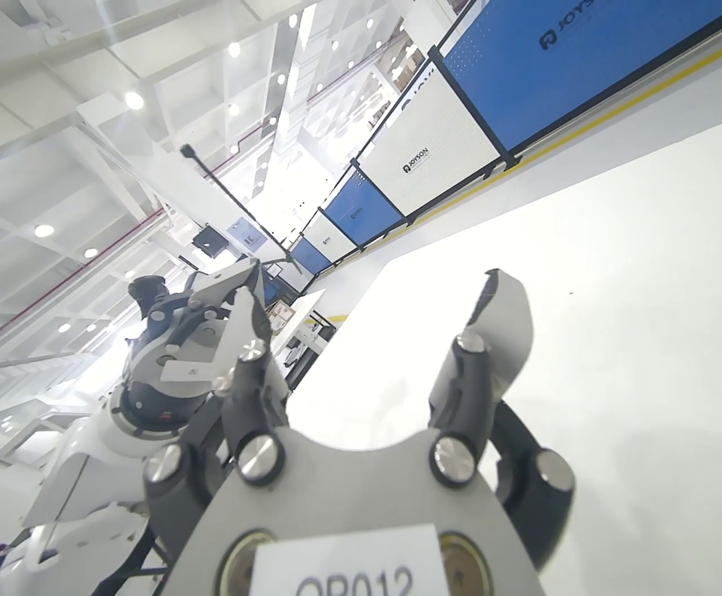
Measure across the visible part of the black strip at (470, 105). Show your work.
Real size: about 114.9 cm
Endpoints: (429, 49), (514, 164)
Size in the image = sqrt((514 - 429)^2 + (164 - 49)^2) = 143 px
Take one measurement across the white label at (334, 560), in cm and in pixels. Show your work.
Real size: about 3.3 cm
Endpoints: (255, 560), (441, 560)
Size in the image = 441 - 255 = 186 px
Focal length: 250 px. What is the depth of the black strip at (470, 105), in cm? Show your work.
Distance = focal length * real size / size in the image = 250 * 114.9 / 143 = 200.9 cm
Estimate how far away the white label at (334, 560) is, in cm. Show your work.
Distance = focal length * real size / size in the image = 250 * 3.3 / 186 = 4.4 cm
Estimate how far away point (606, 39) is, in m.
1.461
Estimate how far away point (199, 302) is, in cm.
18.3
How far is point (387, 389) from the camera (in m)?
0.384
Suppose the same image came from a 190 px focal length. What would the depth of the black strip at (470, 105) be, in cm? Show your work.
Distance = focal length * real size / size in the image = 190 * 114.9 / 143 = 152.7 cm
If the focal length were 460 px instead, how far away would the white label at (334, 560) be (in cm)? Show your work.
Distance = focal length * real size / size in the image = 460 * 3.3 / 186 = 8.2 cm
